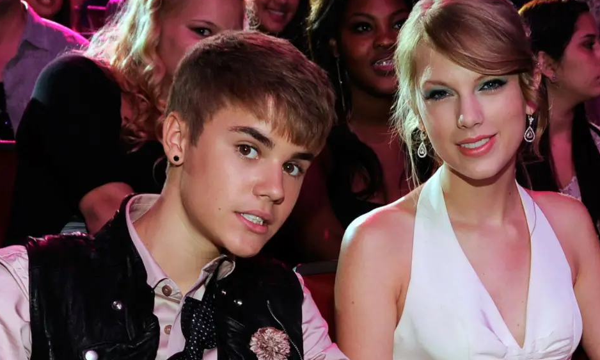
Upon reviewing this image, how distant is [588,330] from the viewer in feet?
6.76

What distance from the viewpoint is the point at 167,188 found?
163 centimetres

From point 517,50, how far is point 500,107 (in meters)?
0.14

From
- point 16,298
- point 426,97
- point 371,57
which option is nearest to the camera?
point 16,298

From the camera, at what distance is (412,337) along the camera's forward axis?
192 centimetres

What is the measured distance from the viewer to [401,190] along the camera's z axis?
2873mm

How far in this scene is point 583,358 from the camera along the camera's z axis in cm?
211

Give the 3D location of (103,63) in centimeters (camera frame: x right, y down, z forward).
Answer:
(-58, -34, 240)

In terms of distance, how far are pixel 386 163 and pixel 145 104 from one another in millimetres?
945

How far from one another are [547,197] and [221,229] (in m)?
1.04

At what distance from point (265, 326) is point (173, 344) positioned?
0.21 m

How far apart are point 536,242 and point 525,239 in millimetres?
29

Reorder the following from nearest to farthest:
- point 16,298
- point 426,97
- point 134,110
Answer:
point 16,298 → point 426,97 → point 134,110

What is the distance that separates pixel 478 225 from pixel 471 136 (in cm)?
30

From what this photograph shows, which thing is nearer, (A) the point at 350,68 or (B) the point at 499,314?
(B) the point at 499,314

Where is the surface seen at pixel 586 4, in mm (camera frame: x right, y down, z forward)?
(1196, -734, 3407)

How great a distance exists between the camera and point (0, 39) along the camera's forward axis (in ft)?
10.2

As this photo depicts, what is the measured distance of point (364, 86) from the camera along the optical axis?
295cm

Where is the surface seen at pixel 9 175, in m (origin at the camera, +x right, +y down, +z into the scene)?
(-0.86, -0.01, 2.43)

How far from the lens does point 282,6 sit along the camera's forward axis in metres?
3.36

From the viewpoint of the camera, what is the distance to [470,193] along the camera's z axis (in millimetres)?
2027

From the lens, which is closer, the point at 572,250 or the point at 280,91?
the point at 280,91

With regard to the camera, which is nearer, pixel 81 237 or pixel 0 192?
pixel 81 237
